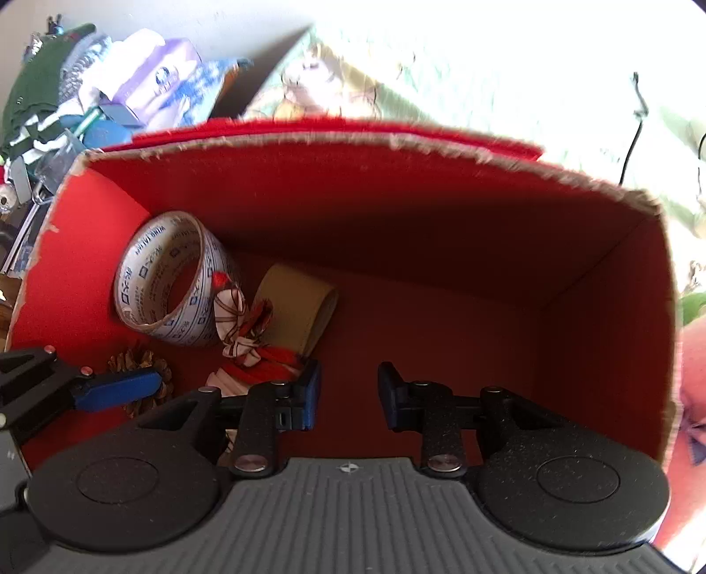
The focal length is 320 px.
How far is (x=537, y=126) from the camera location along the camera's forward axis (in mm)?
248

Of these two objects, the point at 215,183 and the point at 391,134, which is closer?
the point at 391,134

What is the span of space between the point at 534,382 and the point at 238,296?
186 mm

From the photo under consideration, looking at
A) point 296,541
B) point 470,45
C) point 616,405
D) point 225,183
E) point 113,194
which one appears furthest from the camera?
point 470,45

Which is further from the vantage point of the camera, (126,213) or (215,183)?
(126,213)

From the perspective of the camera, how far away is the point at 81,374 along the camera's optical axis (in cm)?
11.5

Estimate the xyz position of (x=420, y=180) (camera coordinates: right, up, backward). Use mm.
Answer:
(25, 38, -112)

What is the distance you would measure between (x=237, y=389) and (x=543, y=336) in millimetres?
187

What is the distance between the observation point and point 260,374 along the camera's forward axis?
0.175m

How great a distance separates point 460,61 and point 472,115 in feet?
0.339

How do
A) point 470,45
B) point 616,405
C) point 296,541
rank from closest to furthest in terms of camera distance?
point 296,541 < point 616,405 < point 470,45

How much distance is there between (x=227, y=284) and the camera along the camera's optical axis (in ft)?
0.586

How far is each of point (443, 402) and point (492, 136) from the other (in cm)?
8.5

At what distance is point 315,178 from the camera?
0.417 feet

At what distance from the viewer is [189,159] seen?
0.128m

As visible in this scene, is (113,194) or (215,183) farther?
(113,194)

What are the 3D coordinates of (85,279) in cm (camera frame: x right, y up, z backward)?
(-17.1, 0.5, -16.2)

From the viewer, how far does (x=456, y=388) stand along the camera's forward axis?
0.611 ft

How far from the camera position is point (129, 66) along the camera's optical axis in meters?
0.324

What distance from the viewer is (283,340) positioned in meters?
0.183

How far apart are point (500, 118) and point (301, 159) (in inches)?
9.38

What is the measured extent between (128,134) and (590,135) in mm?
557

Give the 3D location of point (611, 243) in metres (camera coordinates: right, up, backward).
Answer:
(0.106, 0.018, -0.102)
